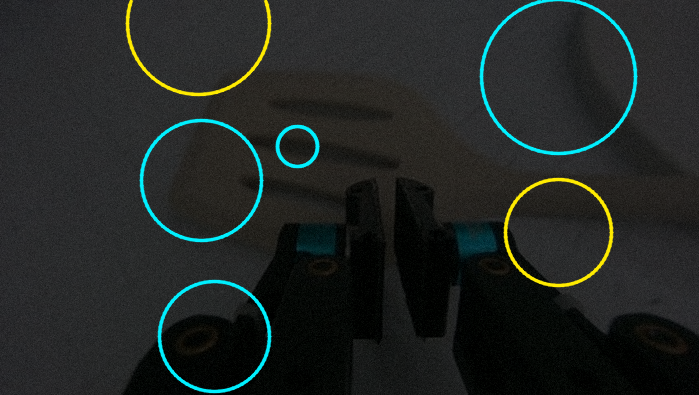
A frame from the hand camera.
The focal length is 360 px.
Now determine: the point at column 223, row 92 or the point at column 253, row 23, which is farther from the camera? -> the point at column 253, row 23
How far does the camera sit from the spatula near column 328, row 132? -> 14.8 centimetres
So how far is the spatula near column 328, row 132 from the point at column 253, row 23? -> 9.6 centimetres
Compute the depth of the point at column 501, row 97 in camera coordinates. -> 15.0 centimetres
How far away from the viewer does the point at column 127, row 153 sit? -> 15.5 centimetres
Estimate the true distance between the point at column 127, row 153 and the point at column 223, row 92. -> 5.0 centimetres
